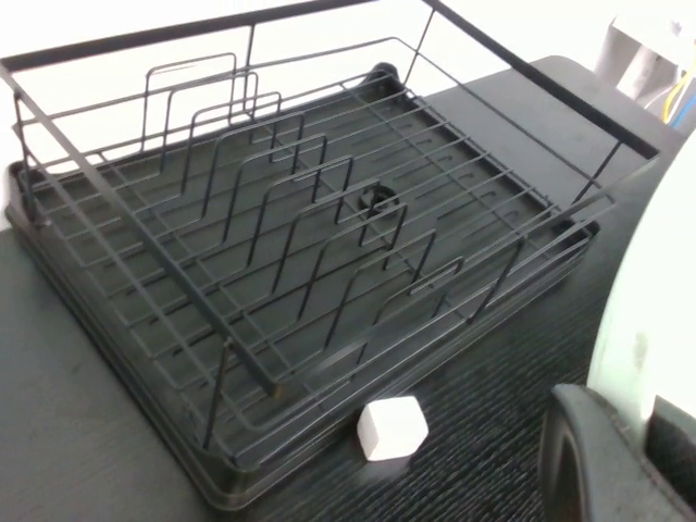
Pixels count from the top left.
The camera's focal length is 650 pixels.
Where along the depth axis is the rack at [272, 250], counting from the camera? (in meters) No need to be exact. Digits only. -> 0.55
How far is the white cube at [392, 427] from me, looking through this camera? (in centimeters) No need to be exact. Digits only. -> 43
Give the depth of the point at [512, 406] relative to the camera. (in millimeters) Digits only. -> 499
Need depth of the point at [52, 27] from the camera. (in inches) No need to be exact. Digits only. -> 18
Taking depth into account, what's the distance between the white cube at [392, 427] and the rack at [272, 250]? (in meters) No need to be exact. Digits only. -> 0.19
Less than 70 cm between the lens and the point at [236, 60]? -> Yes
